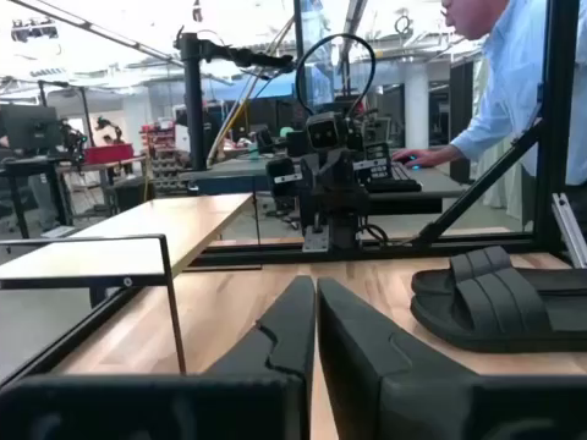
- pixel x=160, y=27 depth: 3.4 meters
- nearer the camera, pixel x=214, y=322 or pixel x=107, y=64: Pixel x=214, y=322
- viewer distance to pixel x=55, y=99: 3.6 meters
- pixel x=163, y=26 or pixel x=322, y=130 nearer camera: Pixel x=322, y=130
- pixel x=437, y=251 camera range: 0.6 meters
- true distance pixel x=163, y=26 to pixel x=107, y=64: 0.6 meters
